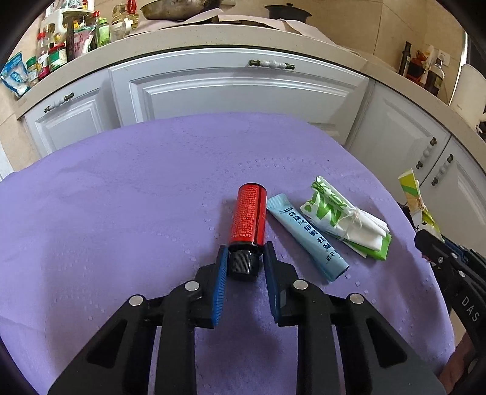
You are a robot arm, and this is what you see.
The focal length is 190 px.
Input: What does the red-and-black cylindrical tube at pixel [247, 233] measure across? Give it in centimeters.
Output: It measures about 2.2 centimeters.
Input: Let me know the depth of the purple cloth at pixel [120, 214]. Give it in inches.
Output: Depth: 5.4 inches.
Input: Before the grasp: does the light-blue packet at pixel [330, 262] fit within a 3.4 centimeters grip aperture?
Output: yes
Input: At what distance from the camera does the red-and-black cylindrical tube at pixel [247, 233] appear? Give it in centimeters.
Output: The camera is 11.7 centimeters from the red-and-black cylindrical tube at pixel [247, 233].
